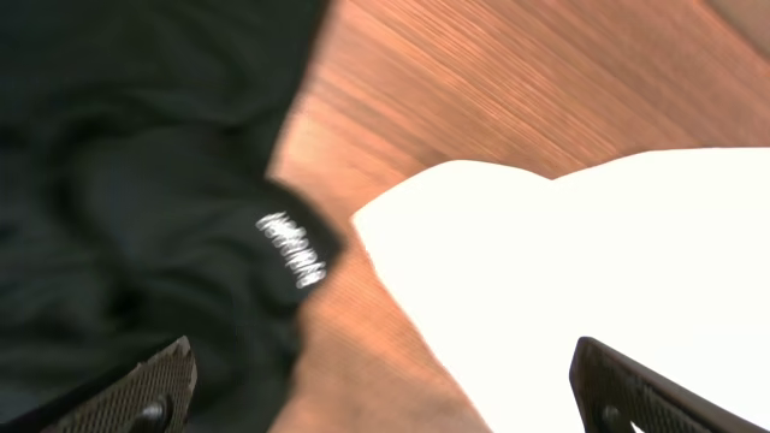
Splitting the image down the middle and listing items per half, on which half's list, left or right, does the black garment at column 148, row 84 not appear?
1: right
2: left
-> 1: right
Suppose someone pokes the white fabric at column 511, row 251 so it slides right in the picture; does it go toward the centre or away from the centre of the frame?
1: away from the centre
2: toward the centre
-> 1: away from the centre
